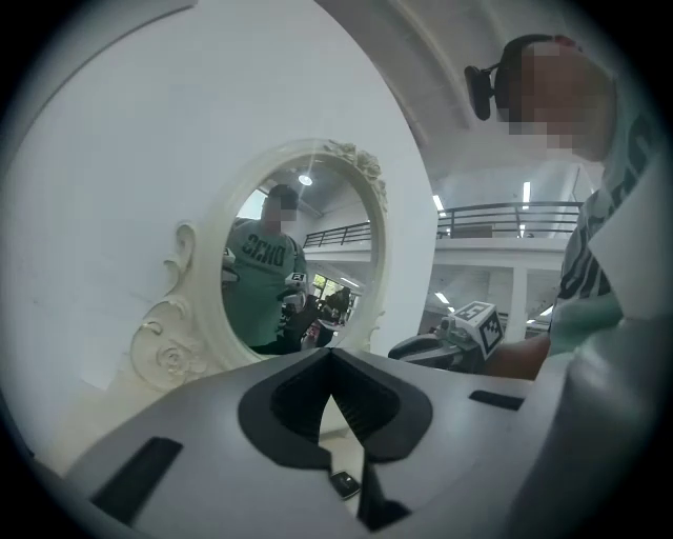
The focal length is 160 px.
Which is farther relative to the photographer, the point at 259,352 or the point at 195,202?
the point at 259,352

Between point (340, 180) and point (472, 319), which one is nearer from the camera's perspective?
point (472, 319)

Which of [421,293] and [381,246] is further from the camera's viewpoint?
[421,293]

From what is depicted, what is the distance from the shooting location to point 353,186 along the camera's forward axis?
18.84 inches

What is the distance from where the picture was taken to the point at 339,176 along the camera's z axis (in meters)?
0.43

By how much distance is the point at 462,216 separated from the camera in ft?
9.40

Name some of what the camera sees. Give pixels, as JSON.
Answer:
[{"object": "compact", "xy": [344, 483]}]

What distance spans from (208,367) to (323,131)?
0.61 metres

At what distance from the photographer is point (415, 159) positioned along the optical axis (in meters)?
0.83

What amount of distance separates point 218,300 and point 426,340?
14.52 inches

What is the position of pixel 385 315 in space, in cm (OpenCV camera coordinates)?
(19.2, 17.5, 57.8)

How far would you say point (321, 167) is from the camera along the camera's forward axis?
38.4cm

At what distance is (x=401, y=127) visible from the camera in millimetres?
703

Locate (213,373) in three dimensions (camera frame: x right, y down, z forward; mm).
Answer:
(-235, 202, 231)

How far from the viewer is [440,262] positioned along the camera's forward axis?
2.75m

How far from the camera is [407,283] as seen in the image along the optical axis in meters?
0.71

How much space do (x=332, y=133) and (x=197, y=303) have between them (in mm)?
522

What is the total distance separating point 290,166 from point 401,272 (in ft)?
1.84
